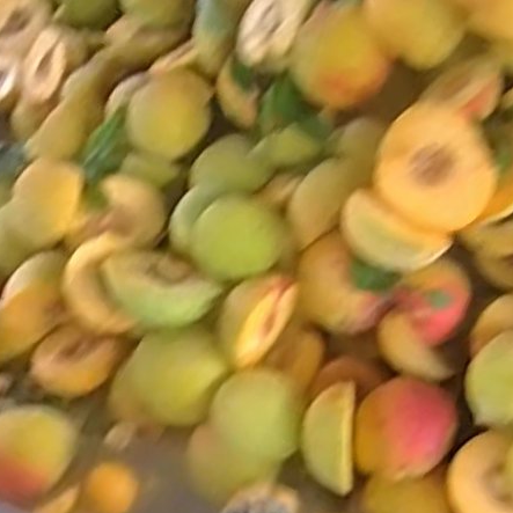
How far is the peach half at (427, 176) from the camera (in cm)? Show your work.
Edges: (435, 103), (435, 230)
True size ~ 7.8 cm
Size in pixels = 230 - 103 = 127 px
Focal length ~ 760 px
Distance from the camera = focal length * true size / size in pixels = 760 * 7.8 / 127 = 46.7 cm
